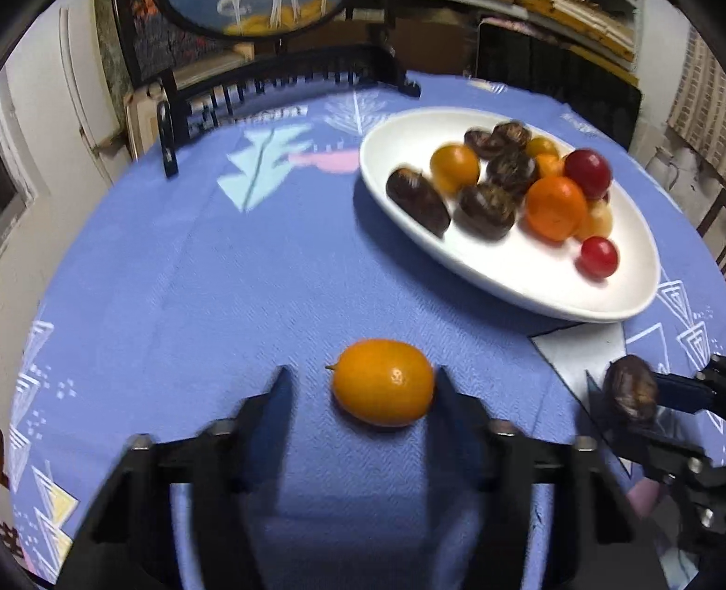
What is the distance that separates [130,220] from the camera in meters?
0.211

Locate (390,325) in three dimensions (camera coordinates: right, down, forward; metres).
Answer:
(0.014, 0.015, 0.143)

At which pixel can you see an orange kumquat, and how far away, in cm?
(383, 382), 9.9 cm

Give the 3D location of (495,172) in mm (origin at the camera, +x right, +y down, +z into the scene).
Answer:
(99, -92, 185)

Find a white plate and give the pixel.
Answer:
(506,278)

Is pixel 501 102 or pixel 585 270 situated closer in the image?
pixel 585 270

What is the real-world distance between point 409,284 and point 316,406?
8.2 cm

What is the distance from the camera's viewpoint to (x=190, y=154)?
287 millimetres

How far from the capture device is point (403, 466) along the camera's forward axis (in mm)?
104

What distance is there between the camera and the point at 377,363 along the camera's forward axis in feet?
0.338

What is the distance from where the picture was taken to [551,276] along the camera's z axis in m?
0.153

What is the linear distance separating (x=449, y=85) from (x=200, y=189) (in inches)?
19.16

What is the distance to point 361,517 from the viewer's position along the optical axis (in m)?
0.091

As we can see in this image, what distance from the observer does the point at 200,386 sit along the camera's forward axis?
0.123 meters

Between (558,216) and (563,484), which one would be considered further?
(558,216)

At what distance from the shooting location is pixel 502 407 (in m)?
0.116

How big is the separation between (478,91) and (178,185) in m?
0.533

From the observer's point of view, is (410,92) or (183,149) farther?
(410,92)

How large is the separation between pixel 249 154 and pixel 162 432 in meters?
0.265
